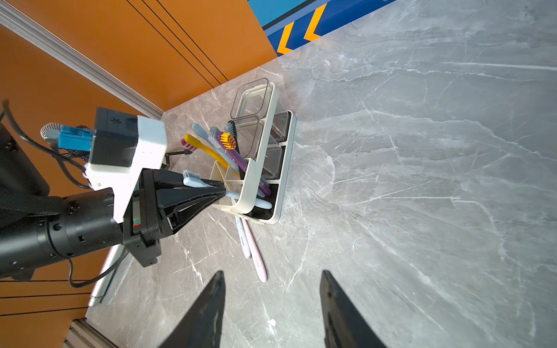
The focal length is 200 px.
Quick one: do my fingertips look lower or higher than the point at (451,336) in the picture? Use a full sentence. The fingertips are higher in the picture.
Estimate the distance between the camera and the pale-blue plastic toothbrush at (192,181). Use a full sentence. Relative to the camera, the pale-blue plastic toothbrush at (192,181) sits at a depth of 8.8 inches.
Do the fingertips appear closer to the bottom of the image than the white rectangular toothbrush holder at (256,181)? Yes.
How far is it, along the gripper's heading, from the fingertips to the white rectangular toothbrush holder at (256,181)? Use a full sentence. Looking down the gripper's axis, the fingertips are behind the white rectangular toothbrush holder at (256,181) by 7.6 inches.
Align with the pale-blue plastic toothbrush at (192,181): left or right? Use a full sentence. Relative to the end effector, the pale-blue plastic toothbrush at (192,181) falls on the left.
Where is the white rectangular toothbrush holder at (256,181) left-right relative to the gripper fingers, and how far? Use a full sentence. The off-center distance of the white rectangular toothbrush holder at (256,181) from the gripper centerline is 1.0 inches left.
